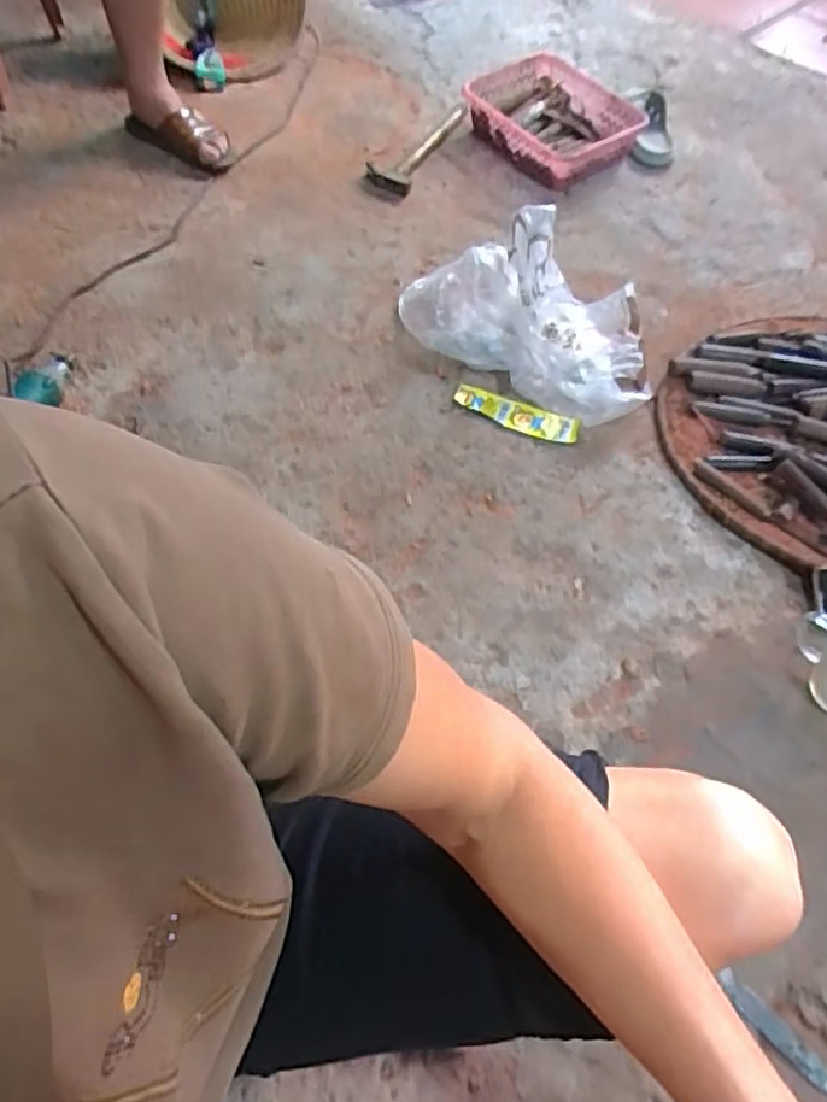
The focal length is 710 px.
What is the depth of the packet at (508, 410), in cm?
100.7
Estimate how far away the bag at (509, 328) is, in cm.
100.7
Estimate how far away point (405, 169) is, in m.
1.321
